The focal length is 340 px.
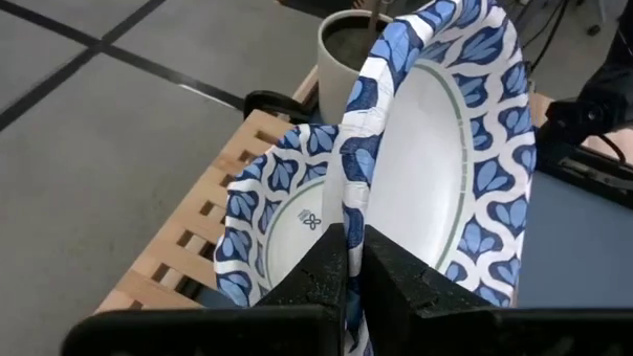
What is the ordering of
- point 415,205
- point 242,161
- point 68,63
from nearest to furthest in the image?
point 415,205, point 242,161, point 68,63

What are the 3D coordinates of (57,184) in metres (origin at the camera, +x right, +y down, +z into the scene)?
(-1.035, 0.027, 1.352)

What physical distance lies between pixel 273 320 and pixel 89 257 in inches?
57.04

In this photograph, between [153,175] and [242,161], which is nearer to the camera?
[242,161]

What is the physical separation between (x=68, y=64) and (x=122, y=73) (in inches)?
10.65

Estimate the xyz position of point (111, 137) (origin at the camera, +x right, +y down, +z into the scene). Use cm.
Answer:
(-91.3, -18.0, 151.4)

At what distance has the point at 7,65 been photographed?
1673 millimetres

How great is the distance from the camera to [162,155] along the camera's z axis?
1494 millimetres

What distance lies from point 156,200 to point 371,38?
1.198 m

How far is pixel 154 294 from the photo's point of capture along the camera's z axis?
0.711ft

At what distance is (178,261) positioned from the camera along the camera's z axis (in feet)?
0.754

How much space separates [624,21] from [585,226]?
0.296m

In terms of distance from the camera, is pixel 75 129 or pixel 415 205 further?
pixel 75 129

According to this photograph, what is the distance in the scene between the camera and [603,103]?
440 millimetres

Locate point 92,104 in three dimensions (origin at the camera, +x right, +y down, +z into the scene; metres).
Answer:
(-1.060, -0.350, 1.608)

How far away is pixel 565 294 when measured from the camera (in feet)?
1.504

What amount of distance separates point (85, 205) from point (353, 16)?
1.321 m

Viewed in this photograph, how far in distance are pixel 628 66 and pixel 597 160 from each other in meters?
0.190

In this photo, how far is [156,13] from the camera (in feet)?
6.771

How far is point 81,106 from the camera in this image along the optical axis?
159.0cm

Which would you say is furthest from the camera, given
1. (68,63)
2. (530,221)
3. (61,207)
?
(68,63)

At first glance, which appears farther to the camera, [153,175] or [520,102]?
[153,175]

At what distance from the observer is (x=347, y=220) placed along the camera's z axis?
9.7 cm
